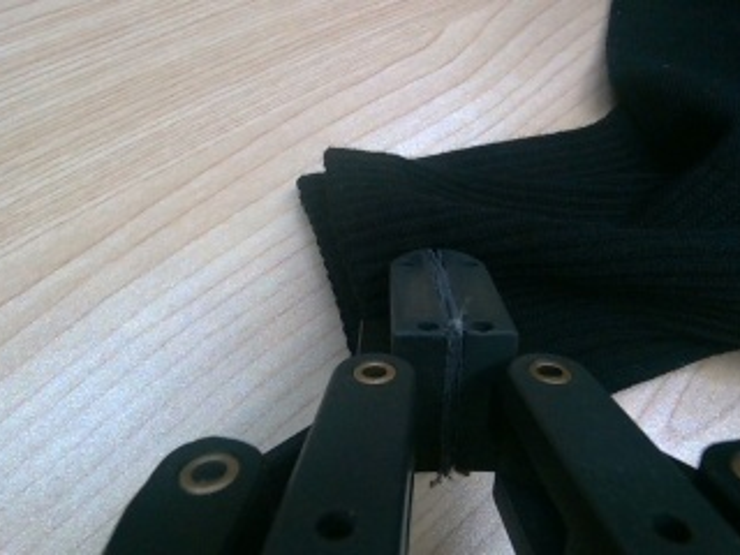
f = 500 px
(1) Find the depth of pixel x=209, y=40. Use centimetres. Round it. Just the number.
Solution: 16
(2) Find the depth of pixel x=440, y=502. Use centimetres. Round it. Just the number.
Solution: 10
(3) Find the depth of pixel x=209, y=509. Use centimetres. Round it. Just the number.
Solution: 5
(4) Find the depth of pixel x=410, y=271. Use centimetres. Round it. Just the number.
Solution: 9
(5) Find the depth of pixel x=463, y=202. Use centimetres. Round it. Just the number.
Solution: 12
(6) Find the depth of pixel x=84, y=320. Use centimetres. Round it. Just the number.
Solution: 12
